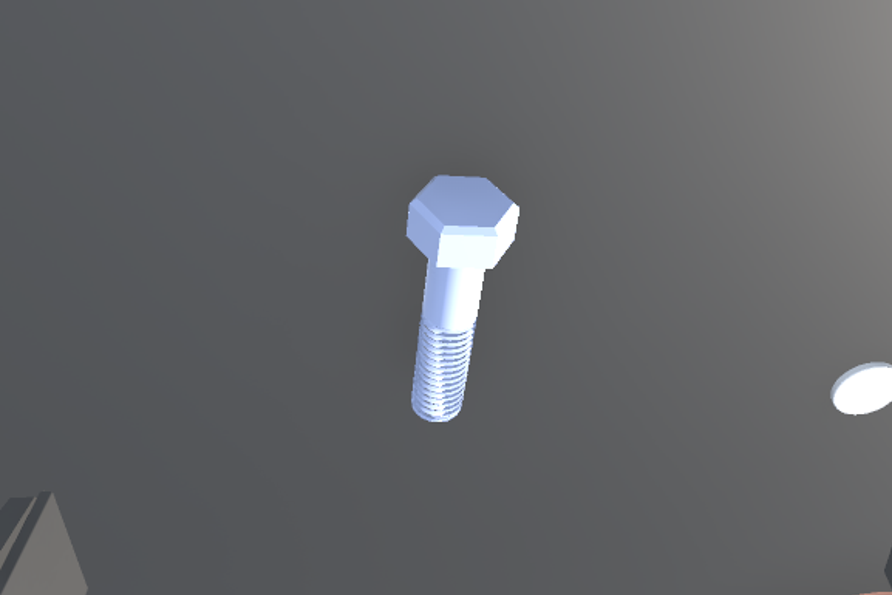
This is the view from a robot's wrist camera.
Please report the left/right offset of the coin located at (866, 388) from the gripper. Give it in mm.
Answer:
99 mm to the right.
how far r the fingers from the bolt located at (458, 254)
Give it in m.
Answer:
0.079 m.
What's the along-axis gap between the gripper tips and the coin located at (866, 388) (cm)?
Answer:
11.2 cm.
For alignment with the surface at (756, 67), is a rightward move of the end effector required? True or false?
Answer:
True.
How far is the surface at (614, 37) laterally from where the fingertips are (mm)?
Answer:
25 mm to the right.
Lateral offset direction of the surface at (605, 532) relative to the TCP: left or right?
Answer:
Right.
